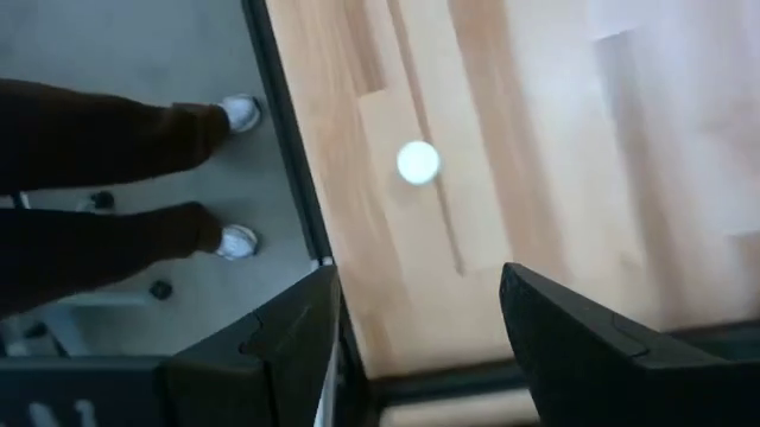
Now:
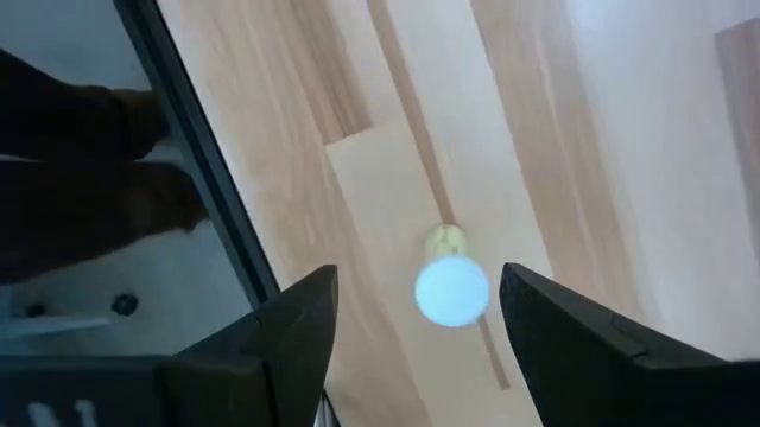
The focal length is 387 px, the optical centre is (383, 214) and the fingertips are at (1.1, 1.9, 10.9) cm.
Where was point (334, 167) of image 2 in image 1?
[361, 113]
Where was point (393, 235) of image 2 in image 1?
[394, 159]
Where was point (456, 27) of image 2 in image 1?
[441, 29]
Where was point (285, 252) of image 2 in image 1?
[324, 168]
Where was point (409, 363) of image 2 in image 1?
[397, 252]
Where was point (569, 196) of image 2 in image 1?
[508, 143]
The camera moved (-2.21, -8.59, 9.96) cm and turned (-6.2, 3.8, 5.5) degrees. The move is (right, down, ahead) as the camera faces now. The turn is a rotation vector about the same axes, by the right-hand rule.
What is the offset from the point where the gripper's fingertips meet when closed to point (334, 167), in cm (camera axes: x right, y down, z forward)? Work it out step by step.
Same point in image 1: (361, 113)
Lens distortion: small
Corrected for the turn = (361, 113) rotated by (6.2, -3.8, -5.5) degrees = (322, 70)
Parallax in y = 70 - 167 = -97 px
Pixels from centre = 70 - 214 = -144 px
Depth = (focal length * move down - pixels from centre * move ahead) / parallax = (387 * (-8.59) - (-144) * 9.96) / (-97) = (-3324.33 - (-1434.24)) / (-97) = -1890.09 / (-97) = 19.5 cm
Right of the camera = (x - centre x) * depth / focal length = (334 - 383) * 19.5 / 387 = -2.5 cm
Down from the camera = (y - centre y) * depth / focal length = (167 - 214) * 19.5 / 387 = -2.4 cm
From the fingertips = (right, down, depth) - fingertips = (-2.5, -2.4, 19.5) - (1.1, 1.9, 10.9) = (-3.6, -4.3, 8.6) cm
Would the fingertips close on that exact spot? no
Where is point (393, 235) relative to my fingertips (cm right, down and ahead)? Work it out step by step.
Same point in image 1: (394, 159)
Lens distortion: small
Corrected for the turn = (394, 159) rotated by (6.2, -3.8, -5.5) degrees = (361, 116)
Parallax in y = 116 - 235 = -119 px
Pixels from centre = 116 - 214 = -98 px
Depth = (focal length * move down - pixels from centre * move ahead) / parallax = (387 * (-8.59) - (-98) * 9.96) / (-119) = (-3324.33 - (-976.08)) / (-119) = -2348.25 / (-119) = 19.7 cm
Right of the camera = (x - centre x) * depth / focal length = (393 - 383) * 19.7 / 387 = 0.5 cm
Down from the camera = (y - centre y) * depth / focal length = (235 - 214) * 19.7 / 387 = 1.1 cm
From the fingertips = (right, down, depth) - fingertips = (0.5, 1.1, 19.7) - (1.1, 1.9, 10.9) = (-0.6, -0.8, 8.8) cm
Would the fingertips close on that exact spot? no
